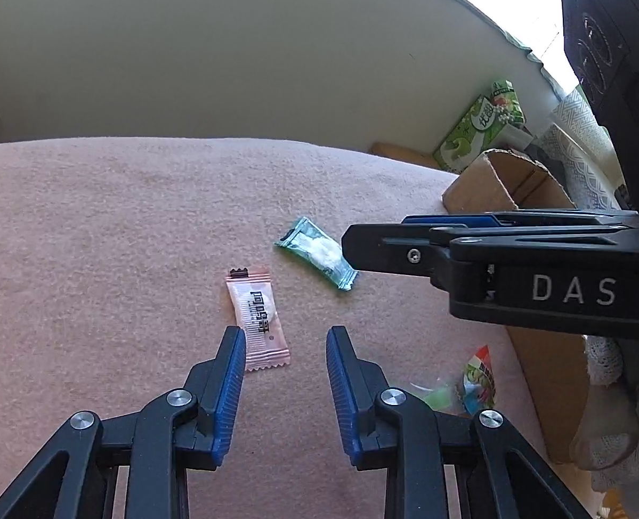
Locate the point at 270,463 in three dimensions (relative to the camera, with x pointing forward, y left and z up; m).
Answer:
(0.117, 0.018, -0.085)

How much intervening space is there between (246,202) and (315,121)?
567 mm

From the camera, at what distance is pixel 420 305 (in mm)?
196

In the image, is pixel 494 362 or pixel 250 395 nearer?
pixel 250 395

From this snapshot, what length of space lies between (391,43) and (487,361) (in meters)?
0.619

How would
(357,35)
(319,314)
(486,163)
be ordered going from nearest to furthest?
(319,314) → (486,163) → (357,35)

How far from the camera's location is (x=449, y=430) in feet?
0.231

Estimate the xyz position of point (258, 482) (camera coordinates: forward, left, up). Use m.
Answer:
(0.111, 0.022, -0.092)

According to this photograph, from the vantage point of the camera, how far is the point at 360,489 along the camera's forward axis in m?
0.123

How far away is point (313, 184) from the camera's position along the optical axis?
0.212 metres

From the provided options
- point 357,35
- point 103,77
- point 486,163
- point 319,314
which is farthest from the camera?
point 357,35

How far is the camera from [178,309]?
0.136m

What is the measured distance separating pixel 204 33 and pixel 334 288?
49.7 centimetres

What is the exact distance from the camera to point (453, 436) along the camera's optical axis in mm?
68

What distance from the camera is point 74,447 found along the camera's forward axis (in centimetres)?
5.0

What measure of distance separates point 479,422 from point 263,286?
115 millimetres

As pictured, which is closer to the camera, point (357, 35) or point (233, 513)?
point (233, 513)

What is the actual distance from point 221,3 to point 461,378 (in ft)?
1.875

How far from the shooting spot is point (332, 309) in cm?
16.8

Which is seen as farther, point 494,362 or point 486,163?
point 486,163

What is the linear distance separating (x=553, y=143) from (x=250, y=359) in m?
1.267

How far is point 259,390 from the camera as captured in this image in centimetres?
13.2

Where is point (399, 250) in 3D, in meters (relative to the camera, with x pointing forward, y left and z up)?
(0.113, -0.028, 0.003)
